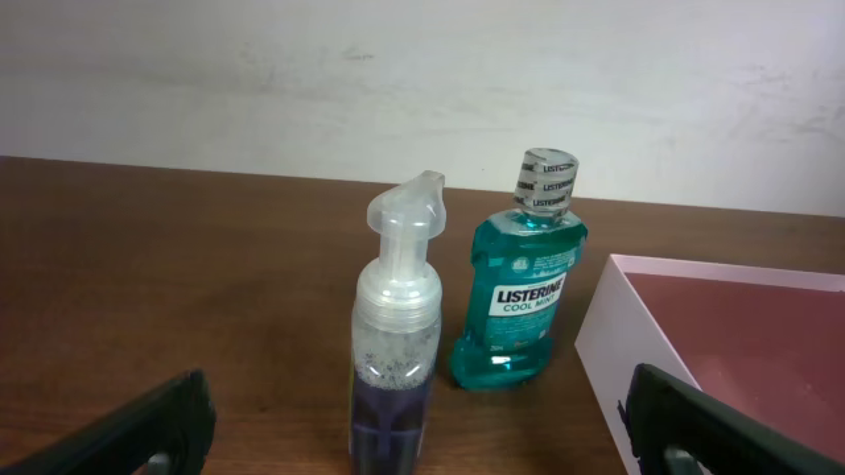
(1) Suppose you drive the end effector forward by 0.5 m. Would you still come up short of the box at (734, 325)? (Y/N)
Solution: N
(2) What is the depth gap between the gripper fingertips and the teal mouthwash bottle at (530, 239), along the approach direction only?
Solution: Roughly 15.1 cm.
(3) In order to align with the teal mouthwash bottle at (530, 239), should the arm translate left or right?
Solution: Easy: right.
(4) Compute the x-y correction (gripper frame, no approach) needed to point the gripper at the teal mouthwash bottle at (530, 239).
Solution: The gripper should go 6.1 cm right and 3.7 cm down.
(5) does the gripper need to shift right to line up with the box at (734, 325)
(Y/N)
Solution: Y
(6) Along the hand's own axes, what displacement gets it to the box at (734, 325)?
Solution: Using the gripper's own axes, the move from the fingertips to the box at (734, 325) is 25.7 cm right, 14.7 cm down and 21.4 cm forward.
